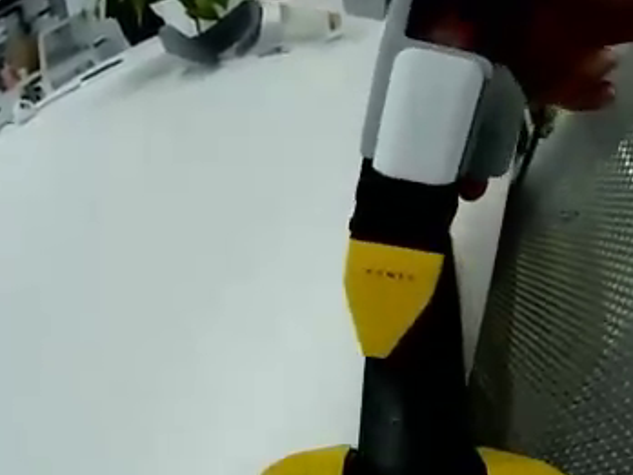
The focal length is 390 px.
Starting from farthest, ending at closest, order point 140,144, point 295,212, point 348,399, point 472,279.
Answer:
1. point 140,144
2. point 295,212
3. point 472,279
4. point 348,399

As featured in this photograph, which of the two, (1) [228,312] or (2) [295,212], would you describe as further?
(2) [295,212]

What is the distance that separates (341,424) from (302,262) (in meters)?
0.091

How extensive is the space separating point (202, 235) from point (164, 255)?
0.028 metres

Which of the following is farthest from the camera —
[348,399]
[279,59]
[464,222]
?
[279,59]

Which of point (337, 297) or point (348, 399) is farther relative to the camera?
point (337, 297)

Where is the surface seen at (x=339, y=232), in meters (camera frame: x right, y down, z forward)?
(0.013, -0.003, 0.219)

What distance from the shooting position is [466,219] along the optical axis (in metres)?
0.205

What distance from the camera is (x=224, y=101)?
41.3cm

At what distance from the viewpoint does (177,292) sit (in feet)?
0.671

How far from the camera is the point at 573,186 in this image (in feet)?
0.480

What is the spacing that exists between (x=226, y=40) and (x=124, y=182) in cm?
34.7

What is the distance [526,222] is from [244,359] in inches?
5.96

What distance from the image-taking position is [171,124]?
0.390 metres

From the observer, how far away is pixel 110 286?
0.218 meters

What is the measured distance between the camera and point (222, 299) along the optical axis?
0.195 m

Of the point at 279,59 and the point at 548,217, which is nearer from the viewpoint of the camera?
the point at 548,217

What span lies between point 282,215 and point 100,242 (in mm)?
143

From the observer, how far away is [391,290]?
109 mm

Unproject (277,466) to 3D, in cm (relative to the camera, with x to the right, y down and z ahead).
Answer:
(-1.4, 6.1, 9.1)

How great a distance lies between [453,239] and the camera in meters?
0.195

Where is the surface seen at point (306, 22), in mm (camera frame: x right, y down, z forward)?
(-35, -331, 536)

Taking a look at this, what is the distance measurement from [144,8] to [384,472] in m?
0.721
